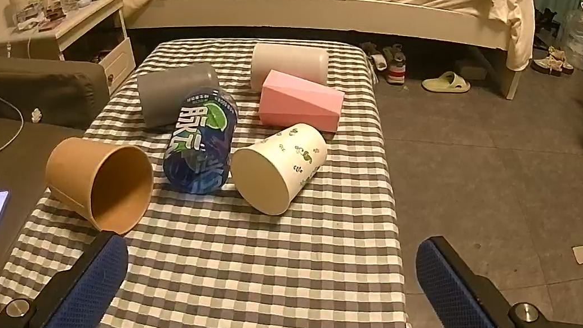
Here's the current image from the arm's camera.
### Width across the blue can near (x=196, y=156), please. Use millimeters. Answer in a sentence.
The blue can near (x=196, y=156) measures 61 millimeters across.

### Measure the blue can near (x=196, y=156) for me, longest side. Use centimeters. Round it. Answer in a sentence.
At full length, the blue can near (x=196, y=156) measures close to 12 centimeters.

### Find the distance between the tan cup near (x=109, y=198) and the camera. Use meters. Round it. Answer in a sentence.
The tan cup near (x=109, y=198) has a depth from the camera of 0.35 meters.

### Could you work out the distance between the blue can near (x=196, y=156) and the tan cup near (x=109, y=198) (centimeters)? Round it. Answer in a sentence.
A string stretched from the blue can near (x=196, y=156) to the tan cup near (x=109, y=198) would measure 12 centimeters.

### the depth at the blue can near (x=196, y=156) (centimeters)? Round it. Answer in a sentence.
The blue can near (x=196, y=156) has a depth from the camera of 32 centimeters.

